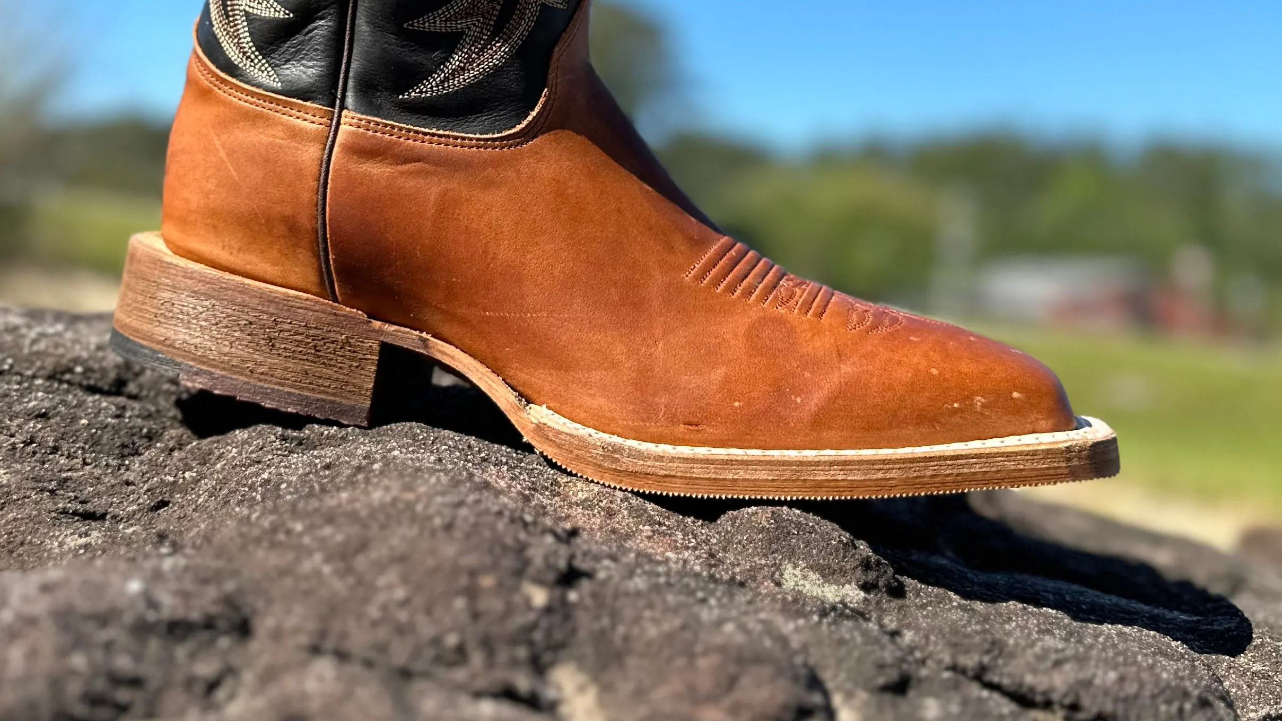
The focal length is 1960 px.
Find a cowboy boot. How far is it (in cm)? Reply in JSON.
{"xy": [480, 0], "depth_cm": 58.0}
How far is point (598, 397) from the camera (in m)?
0.569
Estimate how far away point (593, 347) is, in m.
0.572
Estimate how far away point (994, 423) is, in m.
0.552
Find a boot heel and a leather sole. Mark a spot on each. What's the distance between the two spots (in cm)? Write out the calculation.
Boot heel: pixel (244, 336), depth ≈ 57.9 cm
Leather sole: pixel (343, 370), depth ≈ 58.2 cm
Offset across the image ≈ 3.1 cm
Depth offset = 58.2 − 57.9 = 0.3 cm
Total distance = √(offset across the image² + depth offset²) = √(3.1² + 0.3²) = 3.1 cm
